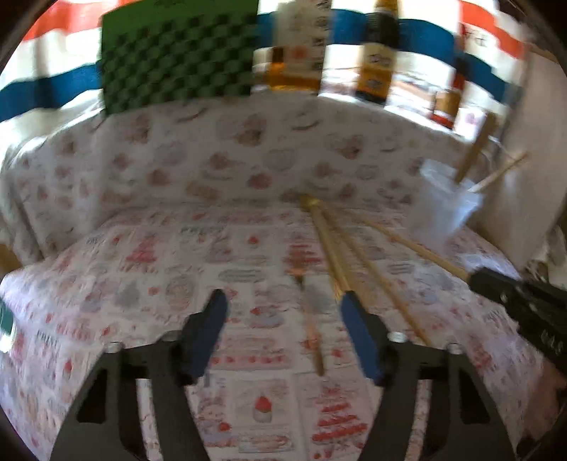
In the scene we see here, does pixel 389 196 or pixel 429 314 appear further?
pixel 389 196

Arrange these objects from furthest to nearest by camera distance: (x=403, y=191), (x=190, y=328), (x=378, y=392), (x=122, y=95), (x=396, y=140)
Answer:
(x=403, y=191)
(x=396, y=140)
(x=122, y=95)
(x=378, y=392)
(x=190, y=328)

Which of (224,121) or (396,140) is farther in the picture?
(396,140)

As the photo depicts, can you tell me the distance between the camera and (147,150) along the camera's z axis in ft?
0.675

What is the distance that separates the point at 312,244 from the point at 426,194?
0.541 feet

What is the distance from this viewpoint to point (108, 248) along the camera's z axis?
20.0 cm

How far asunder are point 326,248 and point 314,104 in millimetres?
166

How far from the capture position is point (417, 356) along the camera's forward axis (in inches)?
2.44

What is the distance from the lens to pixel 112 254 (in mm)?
196

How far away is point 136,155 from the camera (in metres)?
0.205

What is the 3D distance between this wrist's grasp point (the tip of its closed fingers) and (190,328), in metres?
0.066

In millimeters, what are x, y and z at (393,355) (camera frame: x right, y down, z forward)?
(43, 45, 66)

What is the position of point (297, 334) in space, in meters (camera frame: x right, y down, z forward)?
(0.012, 0.077, 0.160)

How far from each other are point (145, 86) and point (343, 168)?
0.263 metres

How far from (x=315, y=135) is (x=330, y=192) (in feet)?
0.294

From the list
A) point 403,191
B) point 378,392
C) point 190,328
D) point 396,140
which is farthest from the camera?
point 403,191

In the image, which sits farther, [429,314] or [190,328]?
[429,314]

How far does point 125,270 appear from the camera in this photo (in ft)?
0.601

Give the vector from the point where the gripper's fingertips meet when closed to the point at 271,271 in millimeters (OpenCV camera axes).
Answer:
(-9, -2, 76)

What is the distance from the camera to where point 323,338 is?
0.158 metres

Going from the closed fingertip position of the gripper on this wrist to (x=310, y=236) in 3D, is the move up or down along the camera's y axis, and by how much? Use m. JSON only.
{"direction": "up", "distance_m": 0.035}

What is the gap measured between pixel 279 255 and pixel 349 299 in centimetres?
12.7

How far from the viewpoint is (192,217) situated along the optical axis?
25.6 cm

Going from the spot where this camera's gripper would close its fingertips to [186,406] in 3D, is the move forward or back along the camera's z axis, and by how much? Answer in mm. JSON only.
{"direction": "back", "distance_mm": 89}

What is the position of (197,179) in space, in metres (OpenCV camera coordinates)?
(-0.106, -0.071, 0.251)

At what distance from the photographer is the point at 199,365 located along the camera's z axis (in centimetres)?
6.7

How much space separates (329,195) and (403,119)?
16.2 centimetres
